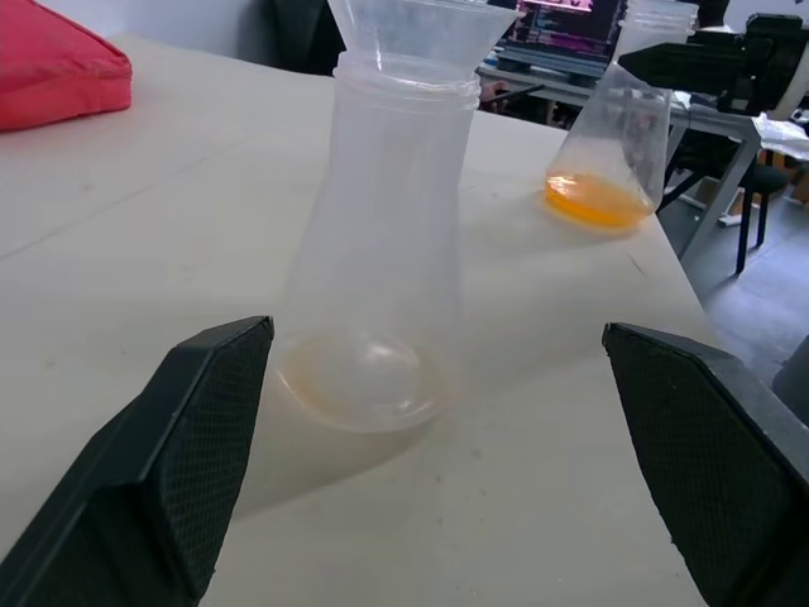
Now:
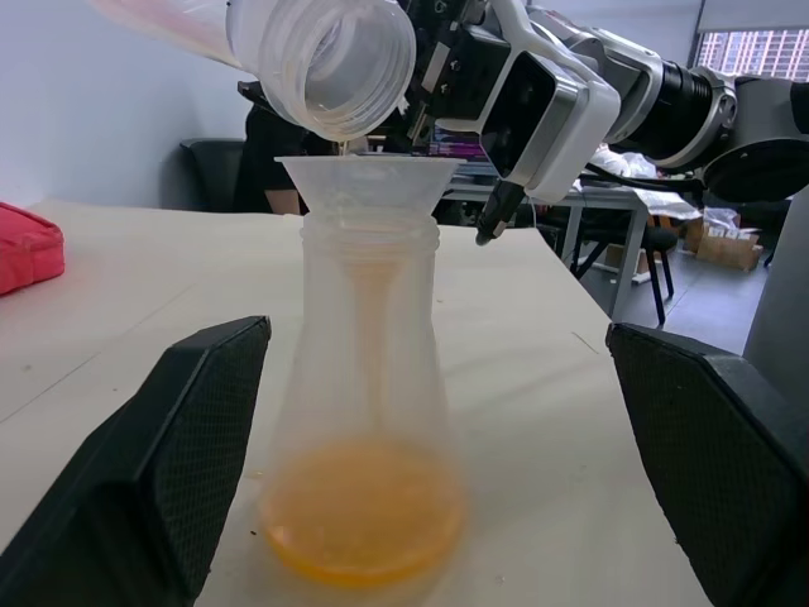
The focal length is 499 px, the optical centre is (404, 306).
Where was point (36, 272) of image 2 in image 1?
[102, 101]
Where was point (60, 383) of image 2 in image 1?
[108, 210]
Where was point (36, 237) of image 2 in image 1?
[105, 64]
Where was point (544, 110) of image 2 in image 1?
out of view
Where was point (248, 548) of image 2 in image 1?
hidden
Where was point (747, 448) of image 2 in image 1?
on the gripper
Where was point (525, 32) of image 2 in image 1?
out of view
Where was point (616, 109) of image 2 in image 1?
out of view
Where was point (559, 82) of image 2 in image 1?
out of view
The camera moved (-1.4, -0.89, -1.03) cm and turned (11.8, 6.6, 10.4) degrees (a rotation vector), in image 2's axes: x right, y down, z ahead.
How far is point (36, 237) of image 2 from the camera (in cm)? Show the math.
In image 1: (105, 64)
Lens distortion: small
Without the rotation = (105, 64) rotated by (-11.8, -6.6, -10.4) degrees = (13, 228)
Shift in x = 13 - 36 = -23 px
Pixels from centre = 13 - 404 = -391 px
Depth = (focal length * move right - pixels from centre * move ahead) / shift = (499 * (-1.4) - (-391) * (-1.03)) / (-23) = (-698.6 - 402.73) / (-23) = -1101.33 / (-23) = 47.9 cm
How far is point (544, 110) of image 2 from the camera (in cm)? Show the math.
In image 1: out of view, so can't triangulate
Depth by eye: about 17.2 cm
